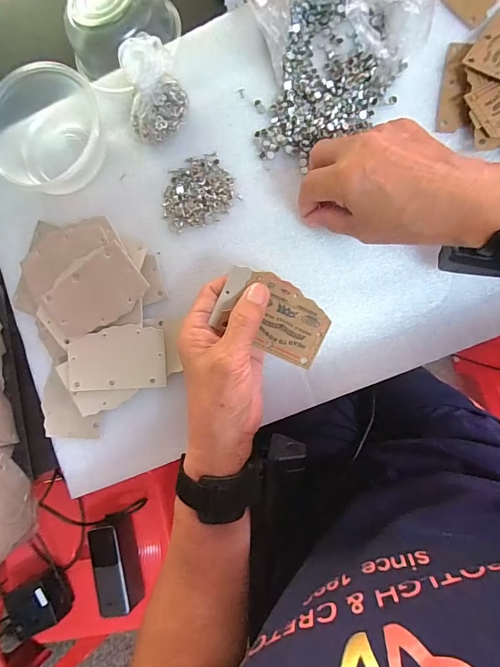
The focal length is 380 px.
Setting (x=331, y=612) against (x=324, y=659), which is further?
(x=331, y=612)

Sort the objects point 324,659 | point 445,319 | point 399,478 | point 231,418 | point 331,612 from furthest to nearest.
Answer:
point 399,478, point 445,319, point 231,418, point 331,612, point 324,659

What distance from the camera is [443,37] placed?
328 mm

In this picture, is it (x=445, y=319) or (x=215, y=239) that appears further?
(x=215, y=239)

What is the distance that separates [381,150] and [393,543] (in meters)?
0.257

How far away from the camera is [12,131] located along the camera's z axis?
1.169 feet

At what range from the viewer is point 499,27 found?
31.4 centimetres

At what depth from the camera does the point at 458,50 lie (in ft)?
1.074

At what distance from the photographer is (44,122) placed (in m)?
0.370

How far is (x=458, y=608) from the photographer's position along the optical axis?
7.23 inches

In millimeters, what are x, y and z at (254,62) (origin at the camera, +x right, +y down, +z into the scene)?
(4, -251, 352)

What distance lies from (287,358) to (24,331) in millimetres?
262

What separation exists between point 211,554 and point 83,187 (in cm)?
33.6

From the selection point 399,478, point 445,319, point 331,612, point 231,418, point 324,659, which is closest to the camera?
point 324,659

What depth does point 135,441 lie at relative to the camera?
347 millimetres

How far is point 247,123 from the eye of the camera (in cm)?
34.9

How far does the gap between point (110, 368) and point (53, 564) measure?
1.627 feet

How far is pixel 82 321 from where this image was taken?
13.16 inches

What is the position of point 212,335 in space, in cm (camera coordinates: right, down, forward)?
(-2.8, 0.2, 28.1)

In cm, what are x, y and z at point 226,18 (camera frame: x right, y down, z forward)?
(-2.3, -30.6, 36.7)

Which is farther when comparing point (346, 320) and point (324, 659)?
point (346, 320)

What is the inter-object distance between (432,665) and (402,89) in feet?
1.299

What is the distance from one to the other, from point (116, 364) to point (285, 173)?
22.8 centimetres
